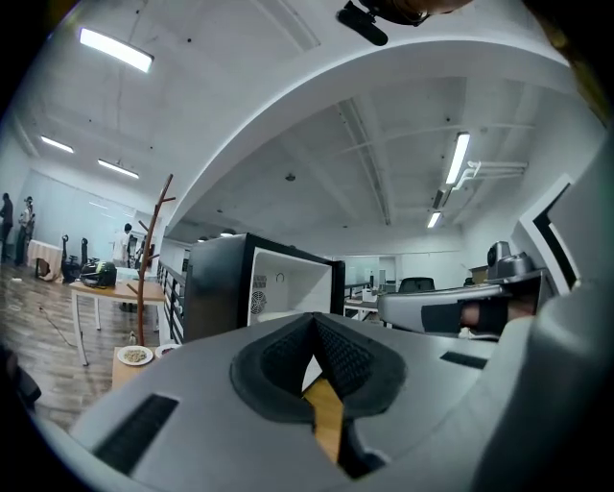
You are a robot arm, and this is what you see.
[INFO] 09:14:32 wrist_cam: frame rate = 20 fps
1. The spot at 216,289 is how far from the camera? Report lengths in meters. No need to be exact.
About 0.3 m
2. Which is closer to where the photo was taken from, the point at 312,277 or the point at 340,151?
The point at 312,277
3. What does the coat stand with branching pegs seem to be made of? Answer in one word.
Wood
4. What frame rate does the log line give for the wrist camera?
The log gives a frame rate of 20 fps.
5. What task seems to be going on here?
The gripper seems to be working near an open microwave, perhaps to put food in or take it out.
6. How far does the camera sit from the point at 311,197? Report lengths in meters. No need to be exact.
About 3.8 m
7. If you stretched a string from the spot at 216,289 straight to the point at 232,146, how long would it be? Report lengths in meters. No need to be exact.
About 1.2 m
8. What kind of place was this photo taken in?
It was taken in a large indoor room with white walls and strip lights on the ceiling.
